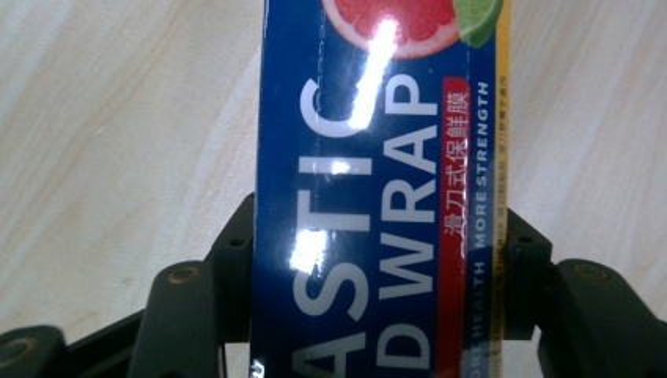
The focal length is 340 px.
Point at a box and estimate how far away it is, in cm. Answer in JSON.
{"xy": [381, 221], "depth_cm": 5.6}
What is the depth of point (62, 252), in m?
0.111
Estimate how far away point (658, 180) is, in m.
0.126
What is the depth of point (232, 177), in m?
0.115
